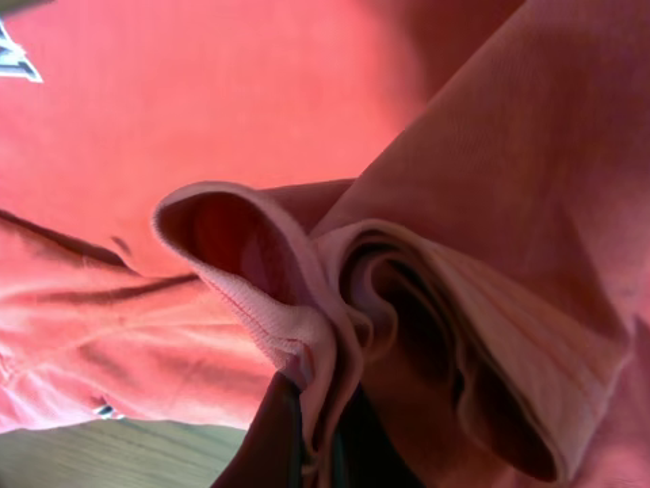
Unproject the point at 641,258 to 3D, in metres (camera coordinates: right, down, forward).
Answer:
(0.093, 0.004, 0.131)

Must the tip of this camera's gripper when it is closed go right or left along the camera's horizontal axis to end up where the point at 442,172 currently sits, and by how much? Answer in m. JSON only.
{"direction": "right", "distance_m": 0.036}

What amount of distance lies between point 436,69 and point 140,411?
0.753ft

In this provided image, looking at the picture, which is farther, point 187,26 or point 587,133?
point 187,26

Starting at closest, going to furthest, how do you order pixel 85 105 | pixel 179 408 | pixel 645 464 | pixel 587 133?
pixel 587 133, pixel 645 464, pixel 85 105, pixel 179 408

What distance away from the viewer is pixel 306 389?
7.9 cm

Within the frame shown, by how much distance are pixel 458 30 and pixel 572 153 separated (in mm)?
53

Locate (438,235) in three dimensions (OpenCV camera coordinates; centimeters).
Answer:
(3.3, -0.3, 12.8)

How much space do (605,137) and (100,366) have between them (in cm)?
25.5

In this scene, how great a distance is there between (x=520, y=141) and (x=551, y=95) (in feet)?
0.05

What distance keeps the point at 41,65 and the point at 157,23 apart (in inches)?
2.86

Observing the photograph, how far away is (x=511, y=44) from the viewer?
120mm

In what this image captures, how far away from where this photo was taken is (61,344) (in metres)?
0.24

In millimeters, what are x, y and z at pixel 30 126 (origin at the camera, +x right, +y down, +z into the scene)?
(-151, -60, 219)

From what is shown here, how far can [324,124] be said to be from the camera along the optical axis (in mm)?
166

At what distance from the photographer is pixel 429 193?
12.8 cm

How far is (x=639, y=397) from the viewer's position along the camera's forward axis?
151 millimetres

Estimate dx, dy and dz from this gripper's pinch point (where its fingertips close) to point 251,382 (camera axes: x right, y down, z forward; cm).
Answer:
(-3.4, 3.4, 12.0)

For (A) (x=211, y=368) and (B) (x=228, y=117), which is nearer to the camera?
(B) (x=228, y=117)

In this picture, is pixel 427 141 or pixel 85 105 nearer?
pixel 427 141

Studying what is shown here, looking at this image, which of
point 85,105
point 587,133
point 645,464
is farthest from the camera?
point 85,105

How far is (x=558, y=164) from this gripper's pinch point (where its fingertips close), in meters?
0.10

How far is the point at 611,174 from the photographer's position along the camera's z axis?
0.13 metres

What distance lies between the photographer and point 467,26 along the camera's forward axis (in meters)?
0.14

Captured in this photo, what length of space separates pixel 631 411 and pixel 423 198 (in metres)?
0.11

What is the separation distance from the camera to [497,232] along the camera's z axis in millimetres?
130

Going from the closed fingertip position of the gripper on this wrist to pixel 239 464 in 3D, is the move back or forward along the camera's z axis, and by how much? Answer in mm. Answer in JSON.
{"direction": "back", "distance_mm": 37}
